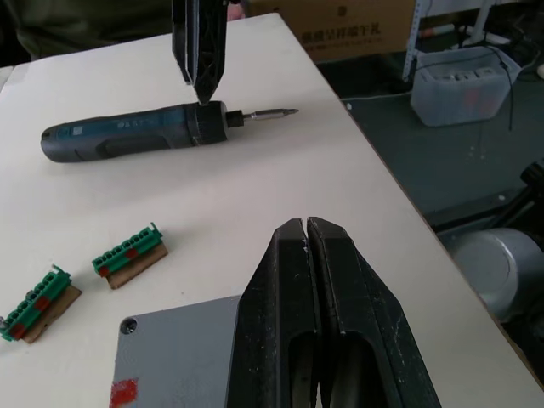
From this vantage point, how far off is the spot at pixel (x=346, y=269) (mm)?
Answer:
69 mm.
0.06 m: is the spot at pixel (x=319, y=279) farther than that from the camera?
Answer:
yes
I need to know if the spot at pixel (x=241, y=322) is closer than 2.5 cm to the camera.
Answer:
no
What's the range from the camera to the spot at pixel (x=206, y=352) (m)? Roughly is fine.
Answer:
The spot at pixel (x=206, y=352) sits about 0.14 m away.
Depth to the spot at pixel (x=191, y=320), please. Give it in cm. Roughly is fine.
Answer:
The spot at pixel (x=191, y=320) sits about 15 cm away.
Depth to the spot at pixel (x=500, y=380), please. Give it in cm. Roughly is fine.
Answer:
That's 17 cm.
